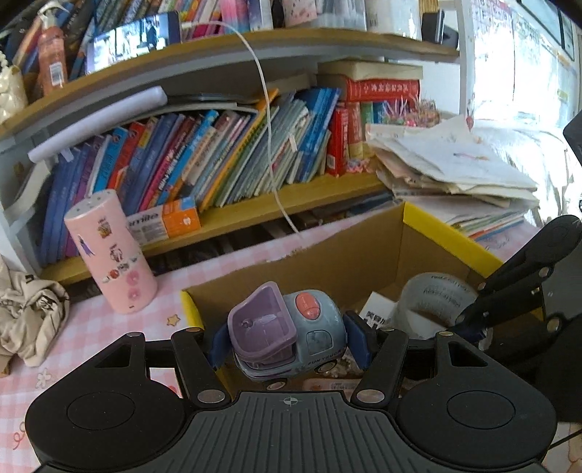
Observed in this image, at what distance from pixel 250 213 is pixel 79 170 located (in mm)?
324

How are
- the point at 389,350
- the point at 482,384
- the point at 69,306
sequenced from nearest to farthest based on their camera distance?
the point at 482,384
the point at 389,350
the point at 69,306

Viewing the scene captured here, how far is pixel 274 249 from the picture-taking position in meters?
0.438

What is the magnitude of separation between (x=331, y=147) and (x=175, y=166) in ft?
0.992

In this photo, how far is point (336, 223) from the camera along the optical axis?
0.486 metres

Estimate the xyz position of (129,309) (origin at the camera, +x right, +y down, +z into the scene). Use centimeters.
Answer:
(-23.6, 8.4, 33.6)

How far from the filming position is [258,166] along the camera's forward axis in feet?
1.549

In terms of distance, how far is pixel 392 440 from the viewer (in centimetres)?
4.4

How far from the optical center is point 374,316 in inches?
8.89

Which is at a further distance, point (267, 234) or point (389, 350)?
point (267, 234)

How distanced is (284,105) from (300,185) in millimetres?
162

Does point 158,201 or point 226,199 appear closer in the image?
point 158,201

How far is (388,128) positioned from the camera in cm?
49.8

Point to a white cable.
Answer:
(268, 145)

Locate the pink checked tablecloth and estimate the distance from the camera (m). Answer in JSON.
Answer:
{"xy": [108, 328], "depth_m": 0.321}

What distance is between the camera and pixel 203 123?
39.0cm

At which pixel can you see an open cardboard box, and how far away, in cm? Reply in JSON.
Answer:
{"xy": [349, 251], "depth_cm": 27.0}

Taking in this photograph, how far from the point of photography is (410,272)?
0.986 feet

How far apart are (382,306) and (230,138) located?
36.4 centimetres

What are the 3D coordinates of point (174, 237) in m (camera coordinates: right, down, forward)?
(-0.195, -0.023, 0.418)
